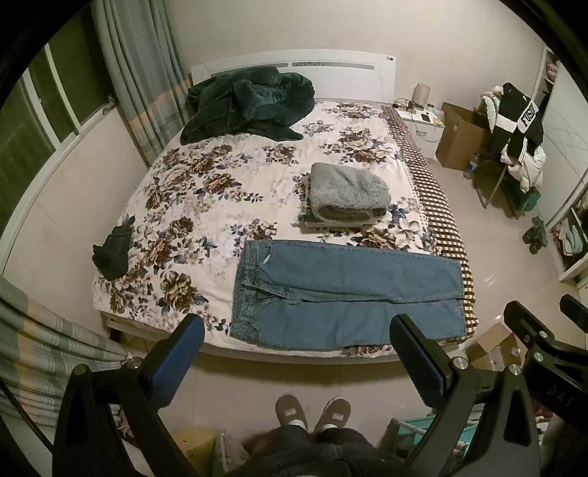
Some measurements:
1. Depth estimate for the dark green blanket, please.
47.3 in.
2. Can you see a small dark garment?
Yes.
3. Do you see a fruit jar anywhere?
No.
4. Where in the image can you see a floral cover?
(206, 191)
